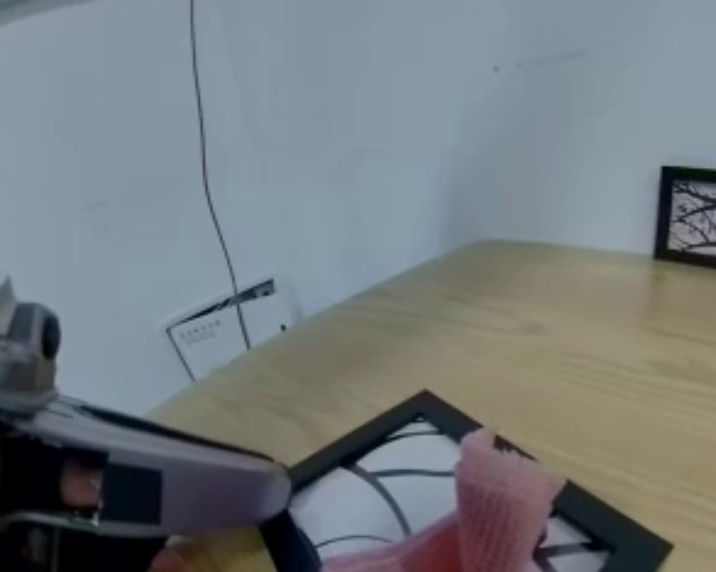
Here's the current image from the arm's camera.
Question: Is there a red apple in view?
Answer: Nope

Question: Looking at this photo, what's the depth of the pink cloth? Report lengths in centimeters. It may not be in the frame, in which case answer 'unknown'.
Answer: 7.2 cm.

Question: From the viewpoint of this shot, is the spot at pixel (x=692, y=495) under 19 cm away?
Answer: Yep

Question: What's nearer the camera in this picture, the spot at pixel (x=311, y=424) or the spot at pixel (x=538, y=157)?
Answer: The spot at pixel (x=311, y=424) is closest.

